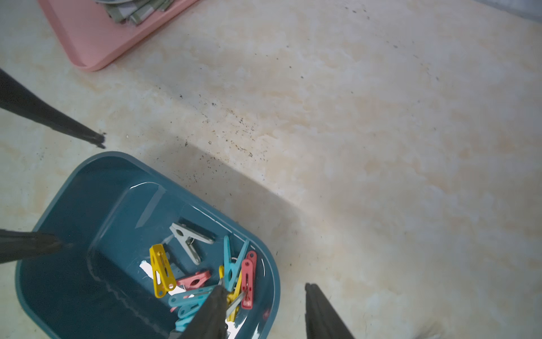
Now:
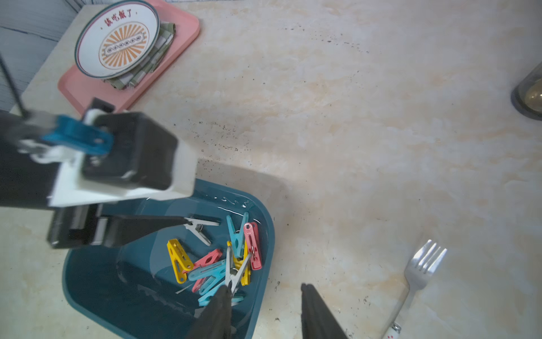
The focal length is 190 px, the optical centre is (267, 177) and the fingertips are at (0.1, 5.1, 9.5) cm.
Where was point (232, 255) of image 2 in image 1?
[223, 287]
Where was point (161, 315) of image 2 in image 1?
[131, 329]
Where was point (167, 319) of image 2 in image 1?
[136, 334]
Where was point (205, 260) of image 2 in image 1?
[191, 281]
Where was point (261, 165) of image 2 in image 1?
[276, 184]
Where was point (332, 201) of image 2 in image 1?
[345, 253]
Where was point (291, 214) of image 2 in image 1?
[297, 254]
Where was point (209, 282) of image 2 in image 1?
[191, 309]
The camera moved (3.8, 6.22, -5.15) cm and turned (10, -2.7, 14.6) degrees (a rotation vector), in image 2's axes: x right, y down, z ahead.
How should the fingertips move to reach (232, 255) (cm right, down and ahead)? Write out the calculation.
Same point in image 1: (223, 287)
Lens distortion: small
Without the rotation = (223, 287) rotated by (-10, 2.7, -14.6) degrees = (264, 343)
Parallax in y = 343 - 255 = 88 px
Pixels from centre = 343 - 177 = 166 px
Depth = (focal length * move down - pixels from centre * move ahead) / parallax = (190 * 6.22 - 166 * (-5.15)) / 88 = (1181.8 - (-854.9)) / 88 = 2036.7 / 88 = 23.1 cm
Right of the camera: about -4.2 cm
Down from the camera: about 8.8 cm
From the fingertips = (right, down, depth) - fingertips = (-4.2, 8.8, 23.1) - (0.1, 5.1, 9.5) = (-4.3, 3.7, 13.6) cm
If I closed now, would that point be between the fingertips? no
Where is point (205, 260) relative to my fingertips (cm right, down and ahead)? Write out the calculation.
Same point in image 1: (191, 281)
Lens distortion: small
Without the rotation = (191, 281) rotated by (-10, 2.7, -14.6) degrees = (228, 344)
Parallax in y = 344 - 260 = 84 px
Pixels from centre = 344 - 177 = 167 px
Depth = (focal length * move down - pixels from centre * move ahead) / parallax = (190 * 6.22 - 167 * (-5.15)) / 84 = (1181.8 - (-860.05)) / 84 = 2041.85 / 84 = 24.3 cm
Right of the camera: about -7.9 cm
Down from the camera: about 9.8 cm
From the fingertips = (right, down, depth) - fingertips = (-7.9, 9.8, 24.3) - (0.1, 5.1, 9.5) = (-8.0, 4.7, 14.8) cm
If I closed now, would that point be between the fingertips? no
